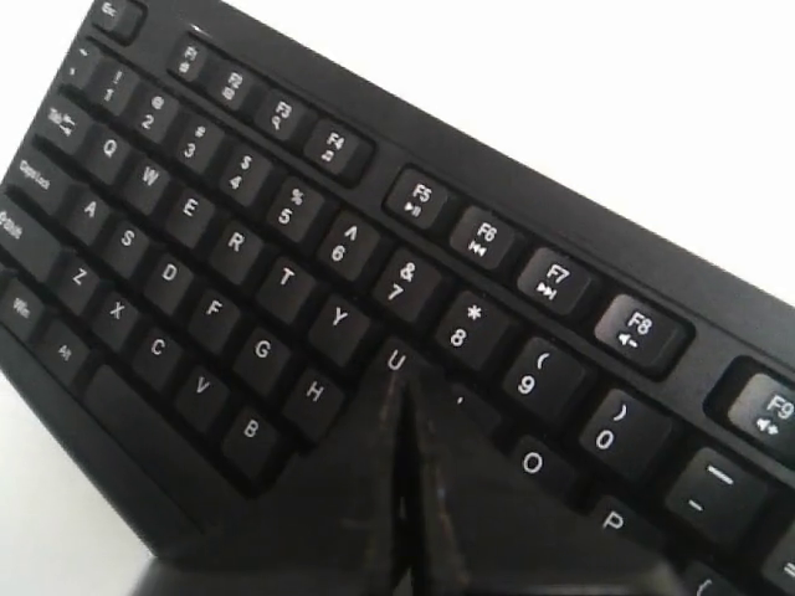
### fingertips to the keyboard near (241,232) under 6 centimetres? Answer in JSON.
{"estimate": false}

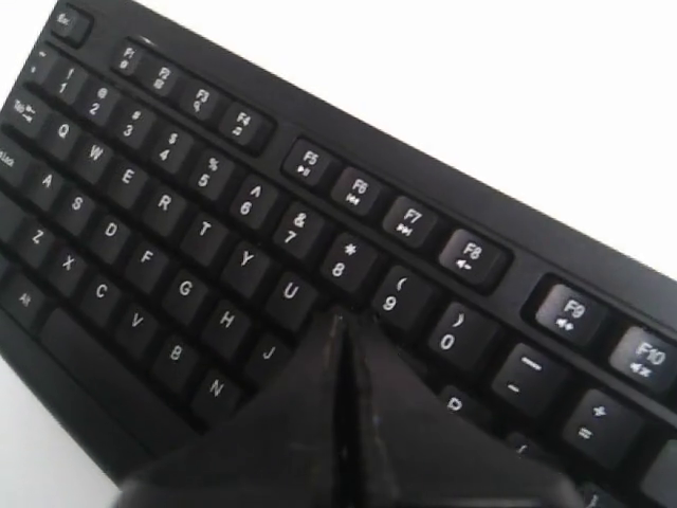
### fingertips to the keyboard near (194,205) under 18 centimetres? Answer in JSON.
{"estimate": true}

